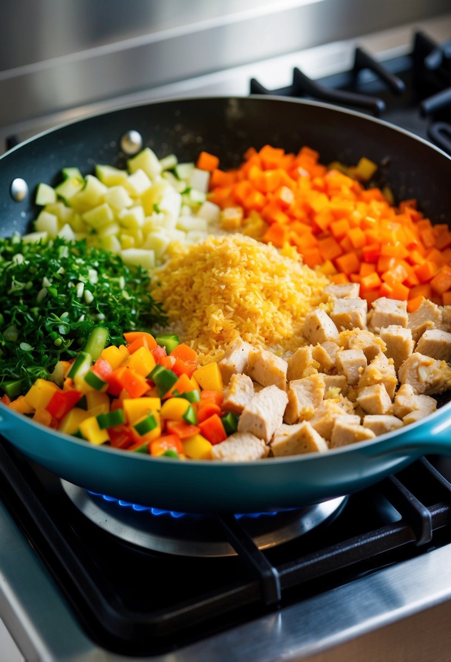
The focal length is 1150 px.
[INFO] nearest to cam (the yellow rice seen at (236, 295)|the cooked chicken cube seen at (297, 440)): the cooked chicken cube
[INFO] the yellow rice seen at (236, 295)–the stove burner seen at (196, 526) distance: 0.169 m
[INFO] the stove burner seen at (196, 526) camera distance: 0.663 m
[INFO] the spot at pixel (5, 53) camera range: 0.881 m
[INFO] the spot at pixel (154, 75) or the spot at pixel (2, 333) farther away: the spot at pixel (154, 75)
